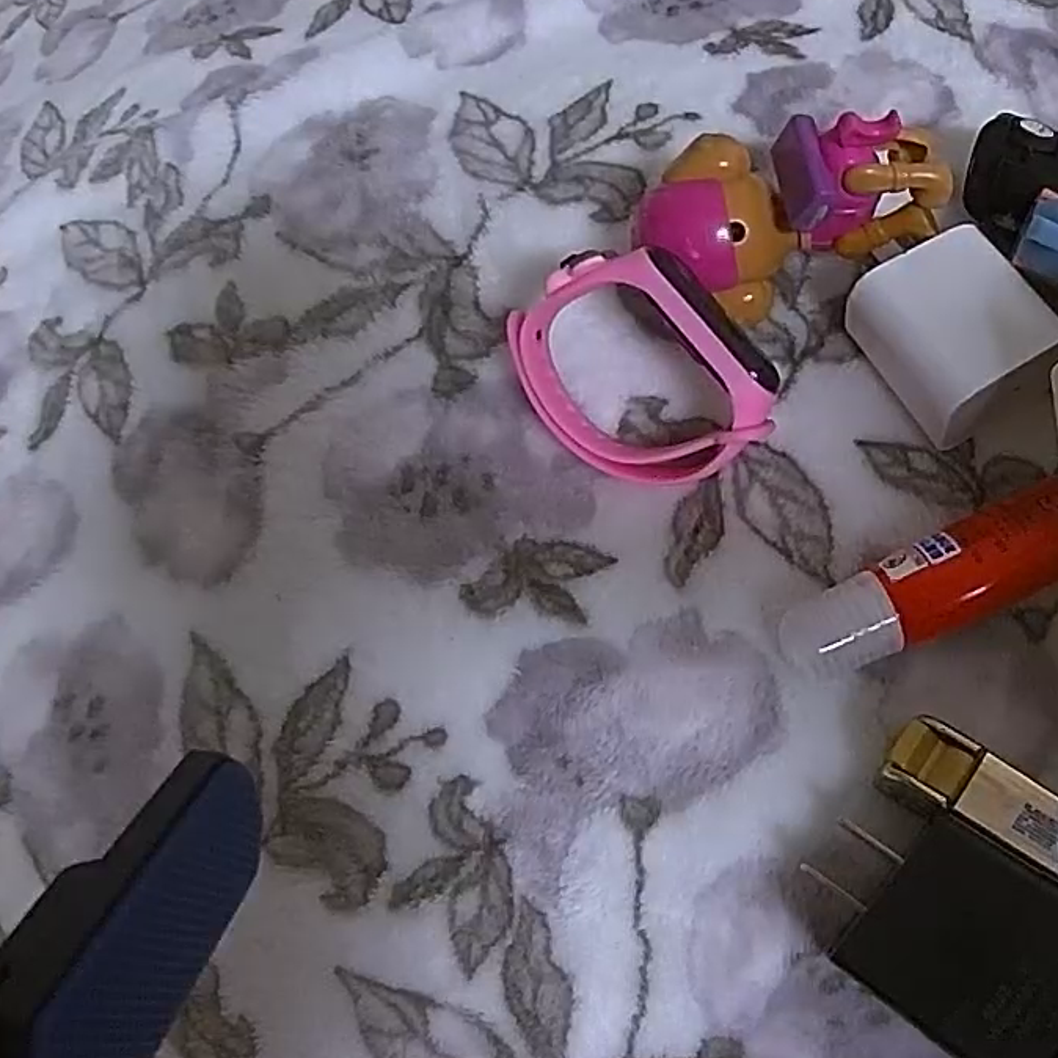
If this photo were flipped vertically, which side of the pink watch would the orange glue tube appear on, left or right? right
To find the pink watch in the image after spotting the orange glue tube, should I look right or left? left
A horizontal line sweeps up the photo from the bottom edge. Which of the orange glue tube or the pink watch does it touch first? the orange glue tube
